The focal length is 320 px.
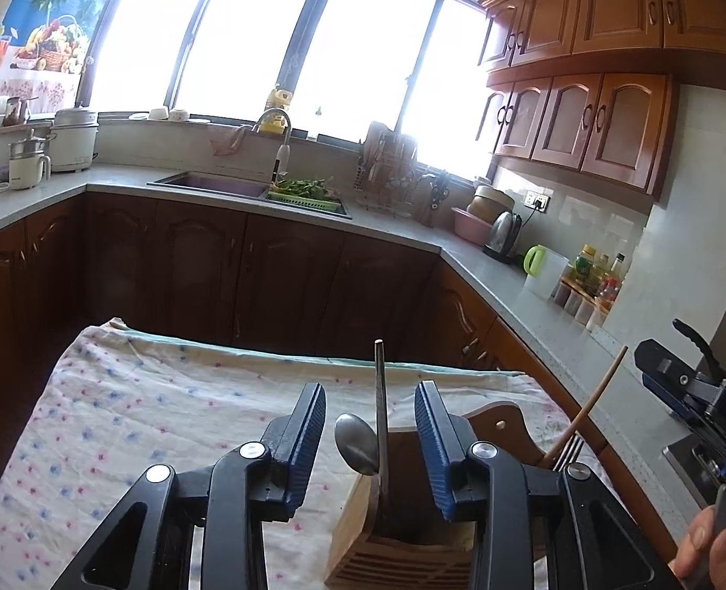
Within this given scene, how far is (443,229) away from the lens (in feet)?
5.237

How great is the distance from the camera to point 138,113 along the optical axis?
1.303m

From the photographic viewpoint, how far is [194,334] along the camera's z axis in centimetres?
119.9

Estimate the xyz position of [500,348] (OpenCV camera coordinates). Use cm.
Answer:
(35.1, 13.4, 76.7)

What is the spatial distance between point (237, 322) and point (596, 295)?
134.4 centimetres

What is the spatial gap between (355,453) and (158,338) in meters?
0.378

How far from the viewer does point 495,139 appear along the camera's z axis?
135.8 centimetres

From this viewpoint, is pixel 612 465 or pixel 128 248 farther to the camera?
pixel 128 248

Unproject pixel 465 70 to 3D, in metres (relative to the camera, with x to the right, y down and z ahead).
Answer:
(0.591, -1.323, 1.508)

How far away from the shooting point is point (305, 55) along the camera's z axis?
4.557 ft

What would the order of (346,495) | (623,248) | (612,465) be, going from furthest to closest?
(623,248) → (612,465) → (346,495)

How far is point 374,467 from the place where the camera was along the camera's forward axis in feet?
0.463

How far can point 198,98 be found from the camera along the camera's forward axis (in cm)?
140.3

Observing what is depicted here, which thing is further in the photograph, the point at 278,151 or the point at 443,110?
the point at 443,110

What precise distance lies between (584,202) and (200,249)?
5.087 ft

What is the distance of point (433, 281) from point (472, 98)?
1.232 m

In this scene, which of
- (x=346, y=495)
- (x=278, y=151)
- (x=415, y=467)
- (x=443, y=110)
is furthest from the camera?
(x=443, y=110)

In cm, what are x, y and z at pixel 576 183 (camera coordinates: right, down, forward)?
(88.0, -47.1, 107.6)

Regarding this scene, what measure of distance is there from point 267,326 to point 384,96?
1.357 meters

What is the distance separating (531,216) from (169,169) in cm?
182.8

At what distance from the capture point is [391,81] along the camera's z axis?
1.531m

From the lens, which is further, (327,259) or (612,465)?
(327,259)

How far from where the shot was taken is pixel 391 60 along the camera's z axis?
147.3 centimetres
